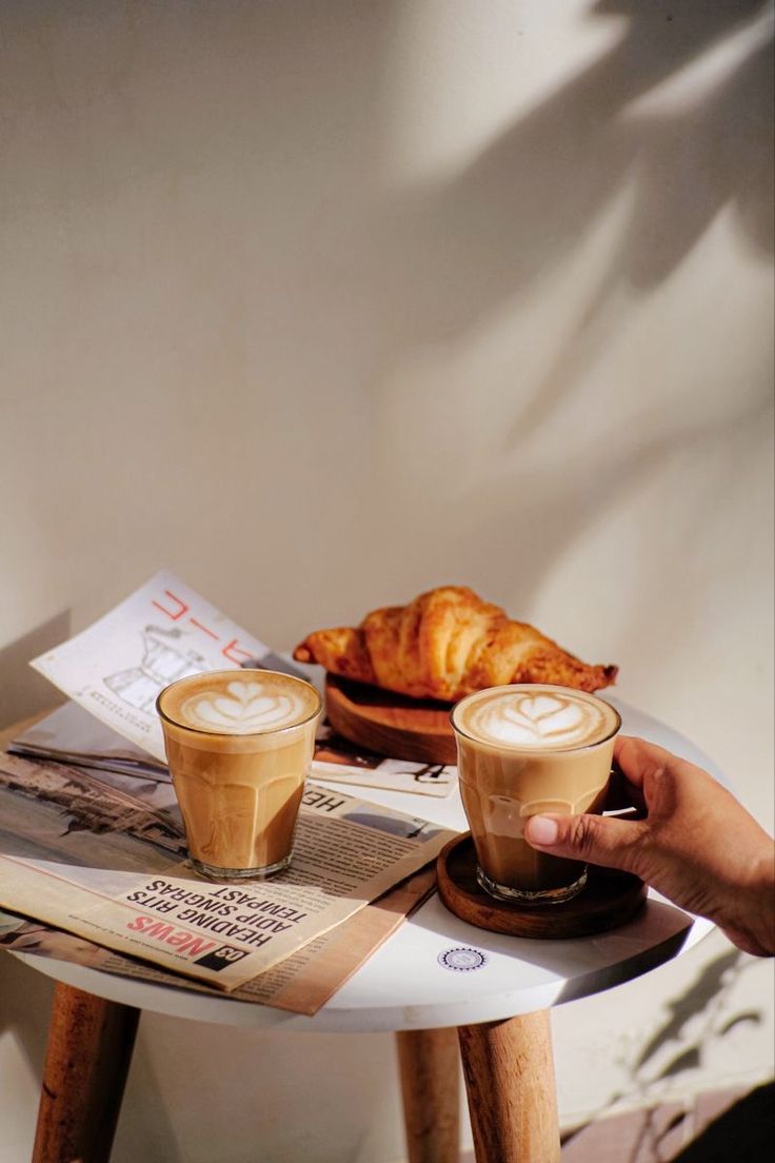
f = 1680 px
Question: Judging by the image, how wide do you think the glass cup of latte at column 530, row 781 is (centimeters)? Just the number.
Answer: 6.9

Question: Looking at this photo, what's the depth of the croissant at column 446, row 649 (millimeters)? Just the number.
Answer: 949

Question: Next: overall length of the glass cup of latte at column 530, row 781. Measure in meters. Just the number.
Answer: 0.101

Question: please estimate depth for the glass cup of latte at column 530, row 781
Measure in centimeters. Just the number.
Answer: 75.7

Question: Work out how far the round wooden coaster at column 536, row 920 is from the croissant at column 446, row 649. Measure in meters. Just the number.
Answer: 0.228

